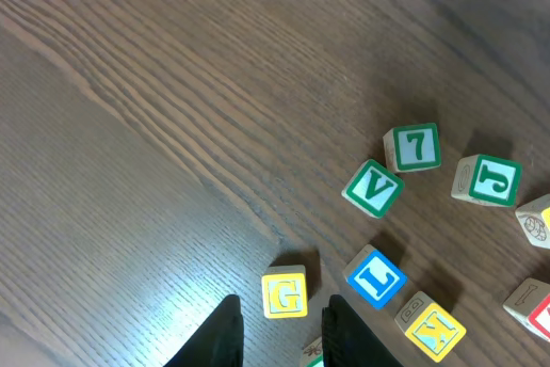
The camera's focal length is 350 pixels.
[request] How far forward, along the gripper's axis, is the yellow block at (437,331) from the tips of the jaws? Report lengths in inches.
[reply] 3.8
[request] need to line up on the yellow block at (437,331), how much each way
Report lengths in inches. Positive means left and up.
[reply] (-4.2, -4.4)
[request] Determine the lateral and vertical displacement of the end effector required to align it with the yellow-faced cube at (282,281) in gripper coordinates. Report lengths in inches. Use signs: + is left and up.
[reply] (-0.1, -3.5)
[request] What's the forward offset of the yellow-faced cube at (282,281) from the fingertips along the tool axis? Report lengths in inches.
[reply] 4.6
